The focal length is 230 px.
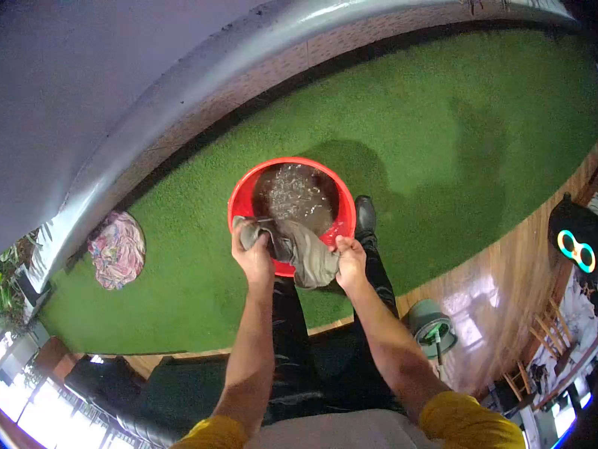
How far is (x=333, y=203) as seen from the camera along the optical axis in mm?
759

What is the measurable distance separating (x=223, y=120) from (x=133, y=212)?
0.69 metres

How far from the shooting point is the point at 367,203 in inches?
36.40

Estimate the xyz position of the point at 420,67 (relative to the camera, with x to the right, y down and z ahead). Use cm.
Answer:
(52.3, -64.8, 69.9)

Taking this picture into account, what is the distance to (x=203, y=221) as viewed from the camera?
39.05 inches

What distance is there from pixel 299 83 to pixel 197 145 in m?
0.49

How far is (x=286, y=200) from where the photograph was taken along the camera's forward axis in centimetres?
76.0

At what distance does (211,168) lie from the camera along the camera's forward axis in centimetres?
90.4

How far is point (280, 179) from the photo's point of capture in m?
0.74

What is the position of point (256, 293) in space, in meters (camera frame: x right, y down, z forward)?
(-0.075, 0.124, 0.398)

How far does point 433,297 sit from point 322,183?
97.7cm

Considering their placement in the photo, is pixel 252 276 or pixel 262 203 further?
pixel 262 203

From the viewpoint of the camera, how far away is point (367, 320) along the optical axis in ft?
1.36

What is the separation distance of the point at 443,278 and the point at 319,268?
3.154ft

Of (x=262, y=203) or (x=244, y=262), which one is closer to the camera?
(x=244, y=262)

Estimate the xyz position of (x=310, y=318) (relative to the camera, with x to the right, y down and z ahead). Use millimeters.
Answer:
(66, 515, 1194)

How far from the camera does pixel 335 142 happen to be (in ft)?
2.77

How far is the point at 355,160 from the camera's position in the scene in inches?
34.33

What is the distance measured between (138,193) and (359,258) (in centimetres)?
105.6

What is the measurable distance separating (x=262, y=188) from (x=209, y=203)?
35.1 cm
